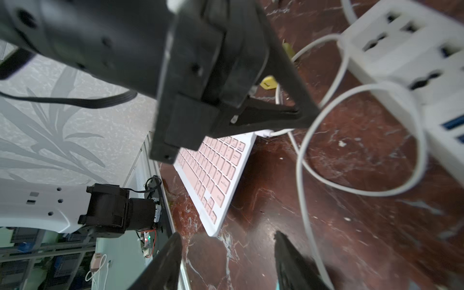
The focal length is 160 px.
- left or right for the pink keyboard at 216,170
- Left, I think.
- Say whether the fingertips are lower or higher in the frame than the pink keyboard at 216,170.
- The fingertips are lower in the frame.
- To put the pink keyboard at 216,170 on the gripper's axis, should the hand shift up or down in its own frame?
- It's down in the gripper's frame.
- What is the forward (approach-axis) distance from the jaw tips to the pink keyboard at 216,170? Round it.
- Close to 0.12 meters.
